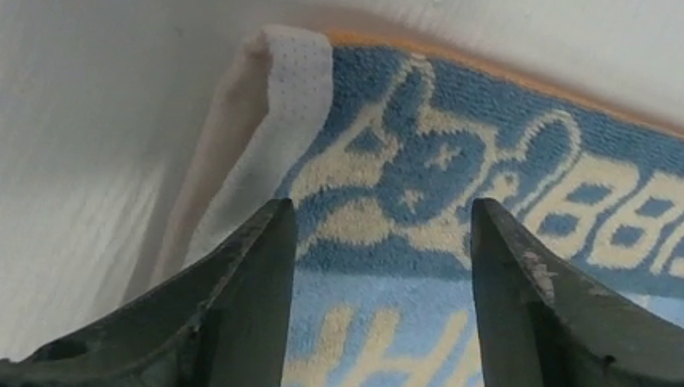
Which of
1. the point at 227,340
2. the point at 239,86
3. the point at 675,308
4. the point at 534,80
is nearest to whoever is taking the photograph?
the point at 227,340

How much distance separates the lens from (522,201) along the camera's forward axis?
0.20 meters

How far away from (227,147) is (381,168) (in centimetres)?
3.9

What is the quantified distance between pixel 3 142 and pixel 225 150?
4.4 cm

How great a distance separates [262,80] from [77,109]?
0.122ft

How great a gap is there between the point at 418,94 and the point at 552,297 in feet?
0.27

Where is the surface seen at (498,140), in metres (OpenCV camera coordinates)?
(0.042, -0.014, 0.184)

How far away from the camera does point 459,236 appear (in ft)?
0.66

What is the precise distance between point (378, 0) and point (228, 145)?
47 millimetres

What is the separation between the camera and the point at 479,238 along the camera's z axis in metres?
0.14

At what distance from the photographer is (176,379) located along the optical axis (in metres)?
0.07

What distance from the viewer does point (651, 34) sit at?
20.0 centimetres

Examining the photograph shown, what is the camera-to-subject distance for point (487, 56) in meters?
0.18

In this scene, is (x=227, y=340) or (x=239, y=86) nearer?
(x=227, y=340)

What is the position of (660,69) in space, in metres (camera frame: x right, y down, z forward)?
(0.102, -0.040, 0.211)

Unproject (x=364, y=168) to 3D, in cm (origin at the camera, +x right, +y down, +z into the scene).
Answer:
(0.6, -0.7, 17.0)

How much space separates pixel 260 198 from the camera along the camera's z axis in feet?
0.53

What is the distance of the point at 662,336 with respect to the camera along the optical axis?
0.247ft

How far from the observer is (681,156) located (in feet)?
0.75

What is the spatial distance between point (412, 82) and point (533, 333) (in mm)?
86

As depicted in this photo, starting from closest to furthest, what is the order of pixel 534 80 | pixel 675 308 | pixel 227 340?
pixel 227 340 → pixel 534 80 → pixel 675 308

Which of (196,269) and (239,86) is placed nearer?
(196,269)

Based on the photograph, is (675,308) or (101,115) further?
(675,308)
